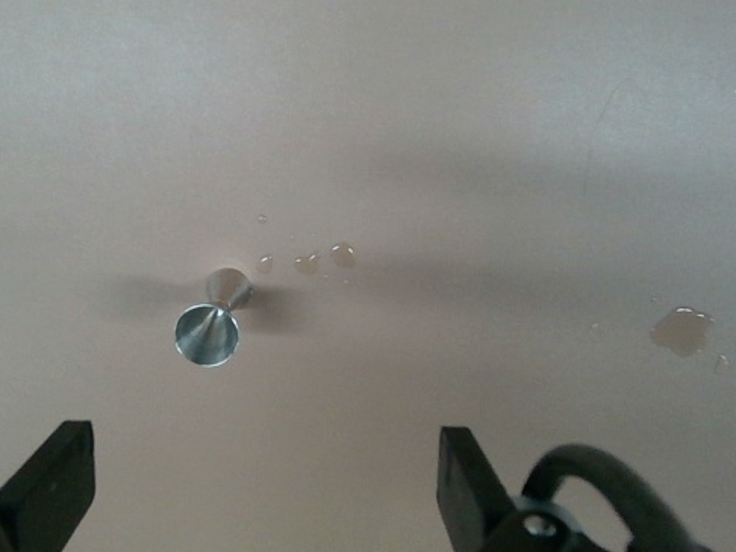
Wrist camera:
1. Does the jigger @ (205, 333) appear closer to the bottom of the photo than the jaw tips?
No.
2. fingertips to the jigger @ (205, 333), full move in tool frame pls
Move the gripper 6.3 cm to the left, 3.6 cm down and 27.0 cm forward.
